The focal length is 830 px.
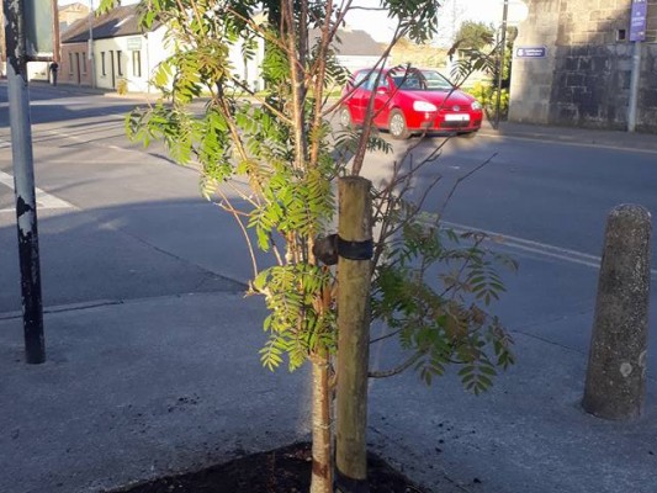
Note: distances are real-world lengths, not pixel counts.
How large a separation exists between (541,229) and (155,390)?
5.94m

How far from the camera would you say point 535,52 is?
23.9 meters

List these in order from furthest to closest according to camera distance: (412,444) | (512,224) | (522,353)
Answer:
(512,224) → (522,353) → (412,444)

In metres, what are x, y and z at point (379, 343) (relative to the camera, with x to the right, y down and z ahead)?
(0.33, 0.63, 5.39)

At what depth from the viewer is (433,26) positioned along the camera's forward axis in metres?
3.06

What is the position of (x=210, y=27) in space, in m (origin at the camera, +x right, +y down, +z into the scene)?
(-0.42, -0.78, 2.97)

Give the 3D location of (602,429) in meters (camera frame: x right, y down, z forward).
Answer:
(1.37, 0.91, 4.16)

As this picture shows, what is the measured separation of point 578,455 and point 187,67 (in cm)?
253

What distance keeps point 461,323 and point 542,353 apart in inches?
98.2

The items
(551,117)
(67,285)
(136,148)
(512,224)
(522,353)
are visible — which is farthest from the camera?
(551,117)

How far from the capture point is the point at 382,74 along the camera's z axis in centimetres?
309

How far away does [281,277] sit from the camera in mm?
2831

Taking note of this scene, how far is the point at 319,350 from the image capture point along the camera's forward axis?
9.79 feet

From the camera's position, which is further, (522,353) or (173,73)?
(522,353)

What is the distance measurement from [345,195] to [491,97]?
25053mm

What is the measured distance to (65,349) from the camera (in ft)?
17.0

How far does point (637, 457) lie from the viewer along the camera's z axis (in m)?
3.85

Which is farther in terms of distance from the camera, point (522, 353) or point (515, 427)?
point (522, 353)

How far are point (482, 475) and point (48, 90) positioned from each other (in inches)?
2256

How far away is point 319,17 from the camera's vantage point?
3.09 metres

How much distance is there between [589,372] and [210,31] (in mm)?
2683

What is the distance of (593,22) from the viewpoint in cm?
2204

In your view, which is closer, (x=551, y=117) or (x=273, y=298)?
(x=273, y=298)
